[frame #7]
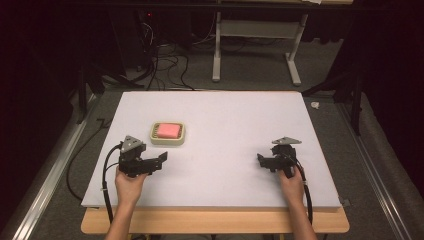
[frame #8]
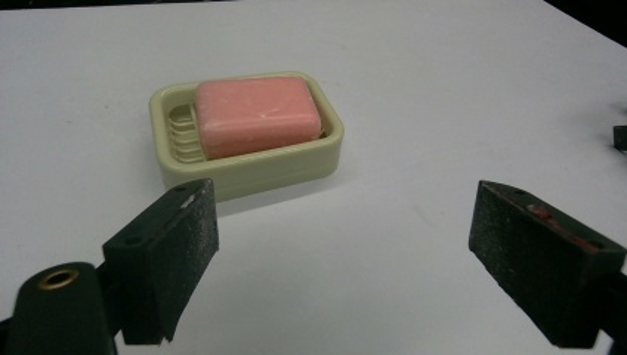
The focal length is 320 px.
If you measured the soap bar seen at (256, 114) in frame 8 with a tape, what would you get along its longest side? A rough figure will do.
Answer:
8 cm
